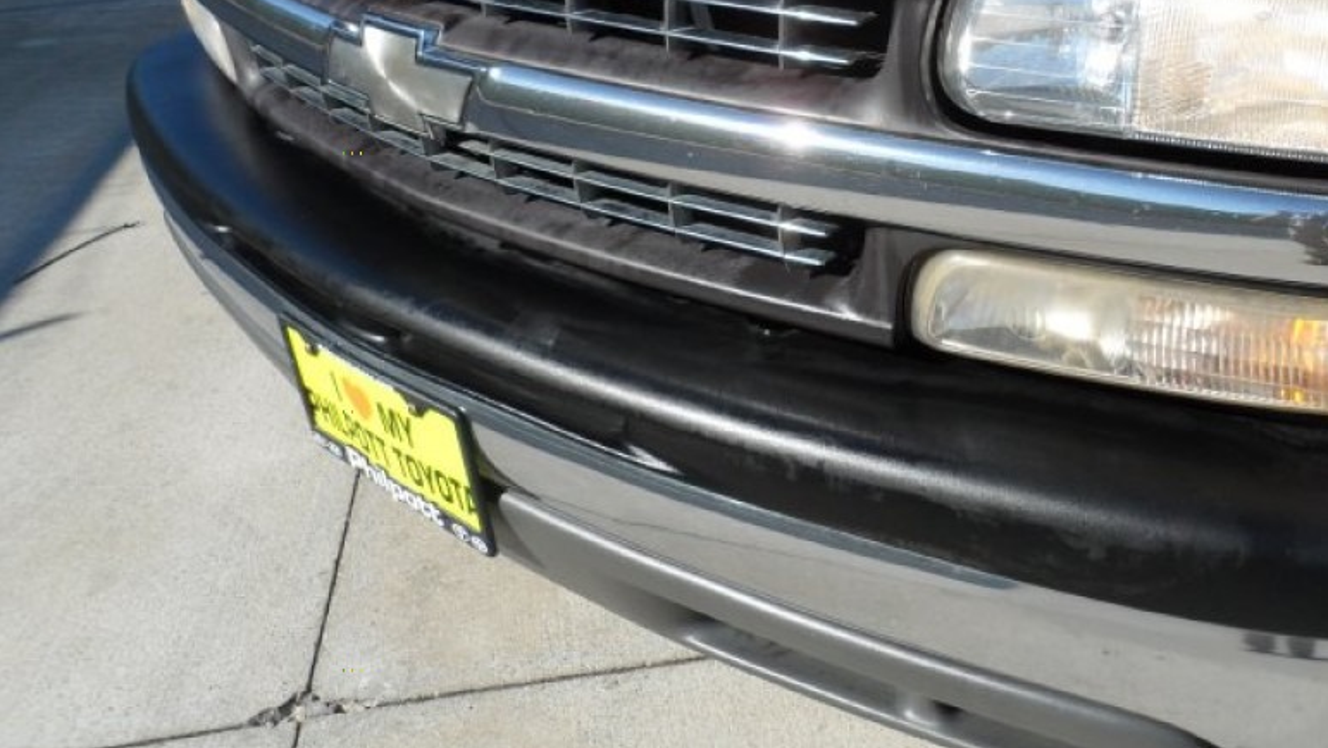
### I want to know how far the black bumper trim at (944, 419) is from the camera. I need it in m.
1.70 m.

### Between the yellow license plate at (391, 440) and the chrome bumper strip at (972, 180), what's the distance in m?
0.75 m.

